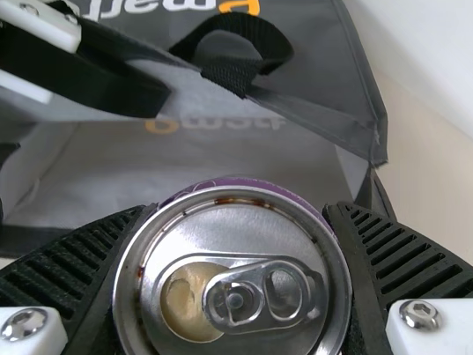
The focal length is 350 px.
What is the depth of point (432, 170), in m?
0.412
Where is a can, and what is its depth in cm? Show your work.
Position in the image: (233, 290)
Edges: (114, 290), (351, 290)
Span in pixels = 351 - 114 = 237 px
True span ≈ 5.5 cm
Depth = focal length · true span / span in pixels = 350 · 5.5 / 237 = 8.1 cm
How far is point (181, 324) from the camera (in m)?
0.081
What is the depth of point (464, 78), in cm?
38.2
